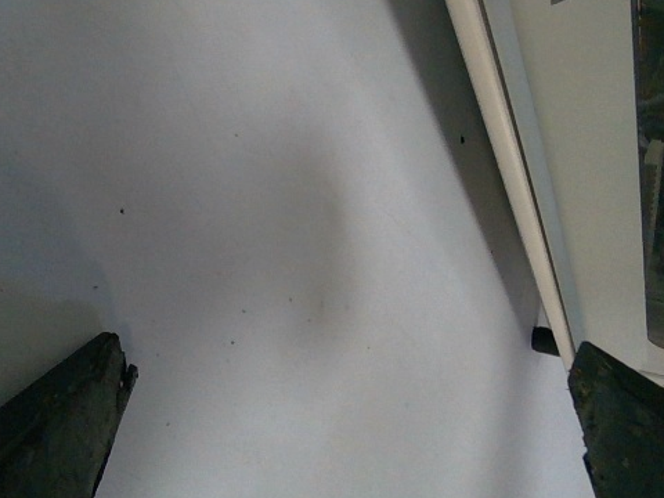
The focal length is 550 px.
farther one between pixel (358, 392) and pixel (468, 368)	Pixel (468, 368)
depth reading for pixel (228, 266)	12.1 cm
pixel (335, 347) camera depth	16.2 cm
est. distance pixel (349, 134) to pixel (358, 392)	8.0 cm
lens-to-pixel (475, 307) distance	26.7 cm
